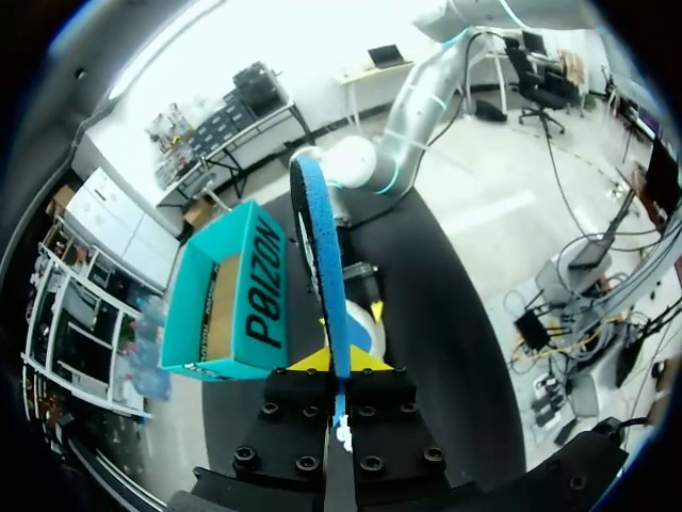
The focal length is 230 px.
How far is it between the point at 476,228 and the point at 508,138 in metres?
1.37

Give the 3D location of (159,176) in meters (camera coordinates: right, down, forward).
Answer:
(-2.694, -1.262, 2.330)

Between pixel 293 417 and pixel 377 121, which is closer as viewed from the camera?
pixel 293 417

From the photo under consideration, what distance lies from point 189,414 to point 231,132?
2.94 metres

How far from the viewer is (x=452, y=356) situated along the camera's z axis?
1.067ft

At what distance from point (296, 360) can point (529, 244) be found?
4.664 ft

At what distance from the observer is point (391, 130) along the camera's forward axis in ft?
1.26

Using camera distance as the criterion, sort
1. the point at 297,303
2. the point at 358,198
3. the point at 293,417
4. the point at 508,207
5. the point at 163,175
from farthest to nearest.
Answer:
the point at 163,175 > the point at 508,207 > the point at 358,198 > the point at 297,303 > the point at 293,417

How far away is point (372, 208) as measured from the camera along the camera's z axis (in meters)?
0.58

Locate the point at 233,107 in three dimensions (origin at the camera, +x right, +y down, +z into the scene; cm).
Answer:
(-117.0, -167.9, 181.0)

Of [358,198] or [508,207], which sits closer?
[358,198]

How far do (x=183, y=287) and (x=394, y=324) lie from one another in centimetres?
56.0

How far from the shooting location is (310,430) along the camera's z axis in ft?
0.19

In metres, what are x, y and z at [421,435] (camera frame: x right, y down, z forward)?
(0.026, 0.056, 0.053)

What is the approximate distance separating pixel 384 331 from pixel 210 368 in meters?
0.34

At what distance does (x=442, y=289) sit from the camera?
39.6 centimetres

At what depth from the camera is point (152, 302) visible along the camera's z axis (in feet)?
5.93

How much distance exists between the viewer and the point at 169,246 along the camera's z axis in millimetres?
2638

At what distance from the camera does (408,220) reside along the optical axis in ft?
1.68

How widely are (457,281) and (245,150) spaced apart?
10.320ft

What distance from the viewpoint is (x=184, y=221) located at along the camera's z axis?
297.8 cm

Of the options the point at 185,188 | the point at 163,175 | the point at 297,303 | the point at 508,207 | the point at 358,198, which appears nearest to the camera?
the point at 297,303

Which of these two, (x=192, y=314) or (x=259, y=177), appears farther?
(x=259, y=177)
